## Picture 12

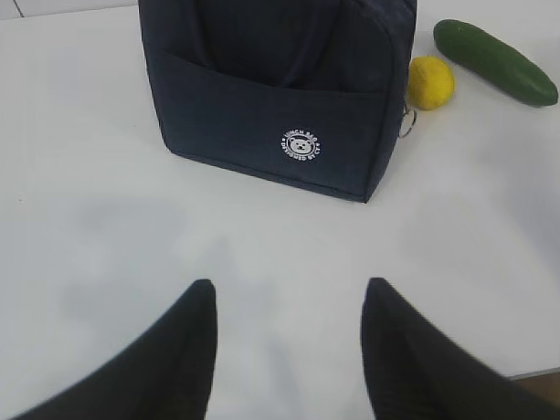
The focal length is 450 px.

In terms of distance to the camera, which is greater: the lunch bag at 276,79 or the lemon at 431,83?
Of the lunch bag at 276,79 and the lemon at 431,83, the more distant from the viewpoint is the lemon.
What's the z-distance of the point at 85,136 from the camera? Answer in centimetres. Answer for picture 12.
Seen from the camera, the point at 85,136 lies at a depth of 49.1 centimeters.
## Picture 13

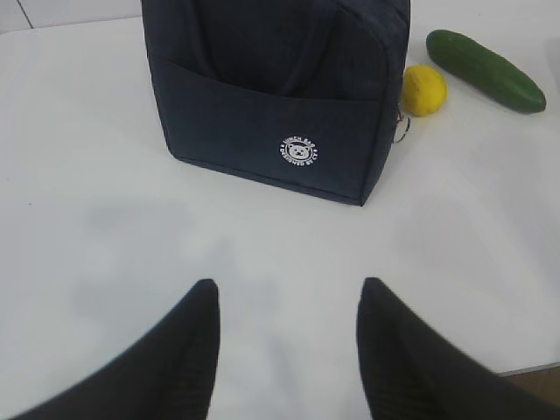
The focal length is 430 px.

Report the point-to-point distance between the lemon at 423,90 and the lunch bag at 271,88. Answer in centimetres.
distance from the lemon at 423,90 to the lunch bag at 271,88 is roughly 21.6 centimeters
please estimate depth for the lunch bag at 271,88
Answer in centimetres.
The estimated depth of the lunch bag at 271,88 from the camera is 35.2 centimeters.
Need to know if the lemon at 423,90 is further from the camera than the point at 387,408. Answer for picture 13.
Yep
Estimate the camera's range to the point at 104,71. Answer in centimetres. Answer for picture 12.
The z-distance from the camera to the point at 104,71 is 55.6 centimeters.
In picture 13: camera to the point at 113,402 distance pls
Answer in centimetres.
The distance from the camera to the point at 113,402 is 6.5 centimeters.
